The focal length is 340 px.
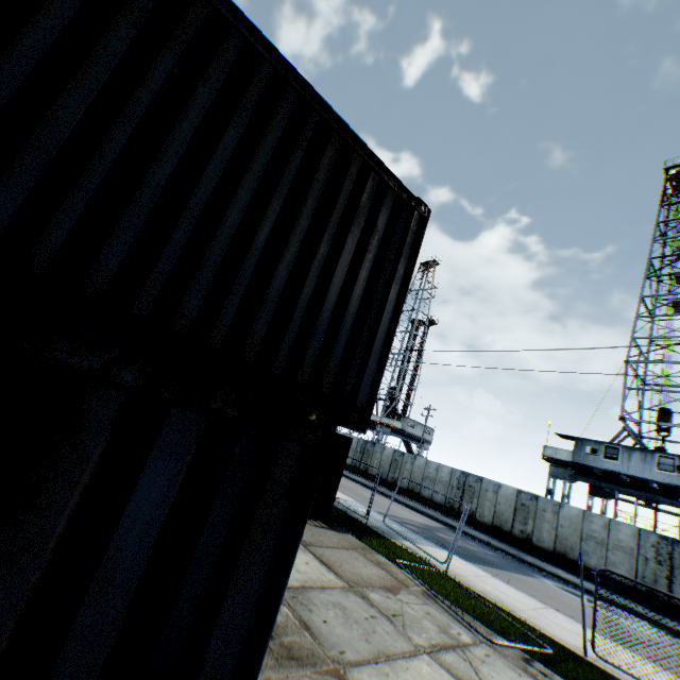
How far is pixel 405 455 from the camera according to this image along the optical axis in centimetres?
2995

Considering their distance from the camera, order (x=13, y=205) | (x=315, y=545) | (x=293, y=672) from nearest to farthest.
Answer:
(x=13, y=205), (x=293, y=672), (x=315, y=545)

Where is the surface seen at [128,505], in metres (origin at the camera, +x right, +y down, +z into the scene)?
(-0.74, 0.57, 1.18)

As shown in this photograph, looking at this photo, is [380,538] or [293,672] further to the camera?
[380,538]

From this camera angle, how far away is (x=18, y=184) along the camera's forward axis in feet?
6.82

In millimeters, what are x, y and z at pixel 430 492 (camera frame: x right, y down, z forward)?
(7156, 12010, 26781)

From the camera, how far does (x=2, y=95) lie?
6.70 feet

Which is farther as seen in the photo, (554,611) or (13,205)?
(554,611)

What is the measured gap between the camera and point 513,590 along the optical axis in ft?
37.4

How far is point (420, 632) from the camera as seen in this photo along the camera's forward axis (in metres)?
6.40

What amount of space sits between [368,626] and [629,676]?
6687 mm

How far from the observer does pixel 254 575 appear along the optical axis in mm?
1401

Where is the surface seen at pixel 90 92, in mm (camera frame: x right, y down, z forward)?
(-1692, -1677, 2309)

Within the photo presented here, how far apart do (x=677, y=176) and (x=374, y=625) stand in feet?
146

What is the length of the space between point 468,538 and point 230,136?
75.9ft

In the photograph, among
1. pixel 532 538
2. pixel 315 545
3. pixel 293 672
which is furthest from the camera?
pixel 532 538

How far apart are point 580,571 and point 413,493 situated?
68.2ft

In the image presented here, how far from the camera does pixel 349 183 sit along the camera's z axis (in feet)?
12.1

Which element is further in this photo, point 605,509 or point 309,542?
point 605,509

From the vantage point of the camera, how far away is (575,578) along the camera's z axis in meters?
17.3

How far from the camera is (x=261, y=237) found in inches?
121

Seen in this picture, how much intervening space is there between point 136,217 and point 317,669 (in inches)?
226

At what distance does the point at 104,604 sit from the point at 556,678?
9.03 metres
